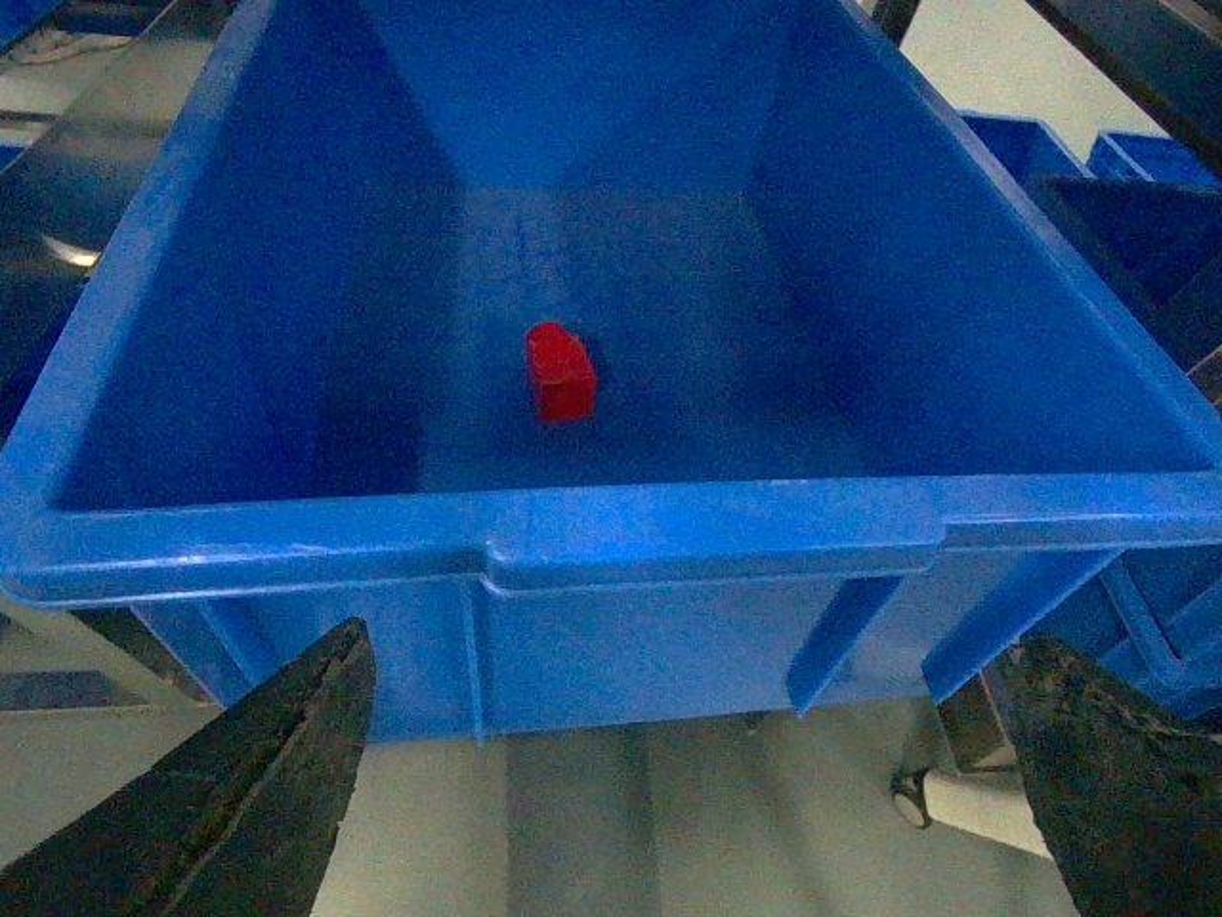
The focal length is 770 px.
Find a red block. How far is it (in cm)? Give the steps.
Location: (558, 362)
Edges: (549, 321), (571, 418)
Size in pixels = √((571 - 549)² + (418 - 321)²) = 99 px
Physical size ≈ 5.8 cm
Distance = focal length · physical size / size in pixels = 770 · 5.8 / 99 = 45.1 cm
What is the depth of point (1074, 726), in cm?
8.5
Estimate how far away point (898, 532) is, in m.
0.200
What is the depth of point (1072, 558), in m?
0.244
